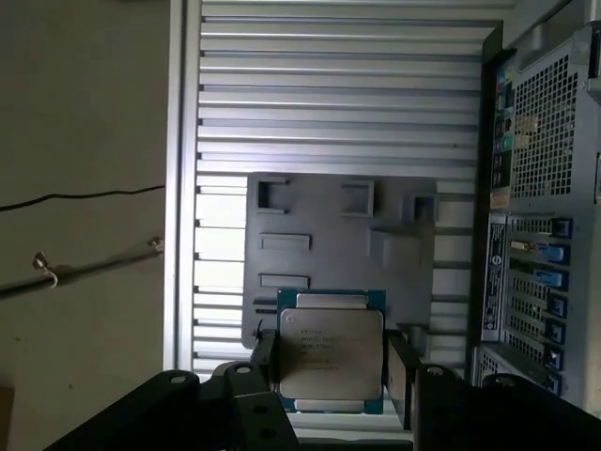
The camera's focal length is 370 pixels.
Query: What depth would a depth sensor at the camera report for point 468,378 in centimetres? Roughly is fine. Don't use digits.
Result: Forty-three centimetres.
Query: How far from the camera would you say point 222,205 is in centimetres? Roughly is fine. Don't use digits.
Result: Forty-four centimetres.
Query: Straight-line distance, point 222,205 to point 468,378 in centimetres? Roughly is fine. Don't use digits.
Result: Thirty-five centimetres.
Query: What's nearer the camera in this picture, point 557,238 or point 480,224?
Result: Point 557,238.
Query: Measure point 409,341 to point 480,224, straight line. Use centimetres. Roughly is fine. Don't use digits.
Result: Fifteen centimetres.
